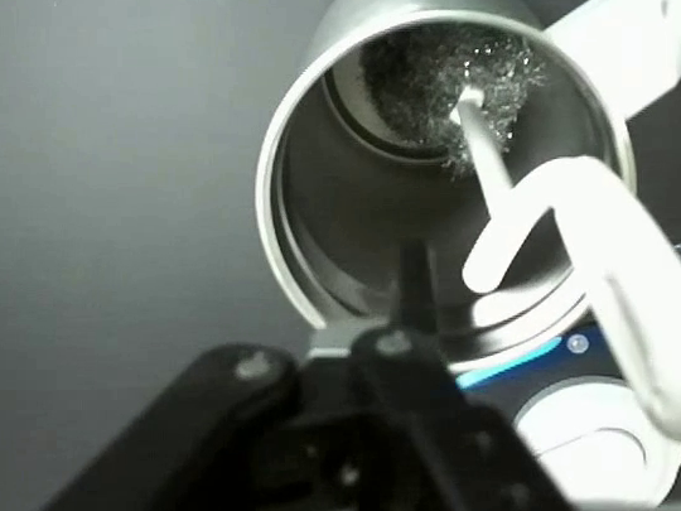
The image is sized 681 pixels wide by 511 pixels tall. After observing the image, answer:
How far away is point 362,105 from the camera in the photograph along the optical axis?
409mm

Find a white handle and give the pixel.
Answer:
[637, 27]

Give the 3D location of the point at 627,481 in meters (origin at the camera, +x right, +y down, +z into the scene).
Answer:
(0.147, 0.115, 0.473)

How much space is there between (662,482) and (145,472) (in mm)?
425

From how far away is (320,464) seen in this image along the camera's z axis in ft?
0.393

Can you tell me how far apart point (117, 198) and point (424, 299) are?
1.098 ft

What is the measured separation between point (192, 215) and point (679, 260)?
0.332 metres

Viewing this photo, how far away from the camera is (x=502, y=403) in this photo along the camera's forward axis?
479mm

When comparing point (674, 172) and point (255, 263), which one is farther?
point (255, 263)

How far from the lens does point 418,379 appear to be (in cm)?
11.9

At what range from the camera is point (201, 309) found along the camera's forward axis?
0.472 meters

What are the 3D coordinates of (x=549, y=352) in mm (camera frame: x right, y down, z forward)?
(106, 49, 467)

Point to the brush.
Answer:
(643, 298)

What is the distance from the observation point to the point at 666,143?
429mm

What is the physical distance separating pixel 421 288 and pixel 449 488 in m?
0.060

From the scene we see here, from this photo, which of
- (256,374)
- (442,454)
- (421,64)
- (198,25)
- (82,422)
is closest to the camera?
(442,454)

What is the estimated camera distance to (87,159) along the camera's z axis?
1.473 feet

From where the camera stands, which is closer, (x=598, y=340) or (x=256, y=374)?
(x=256, y=374)

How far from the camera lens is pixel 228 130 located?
1.439ft
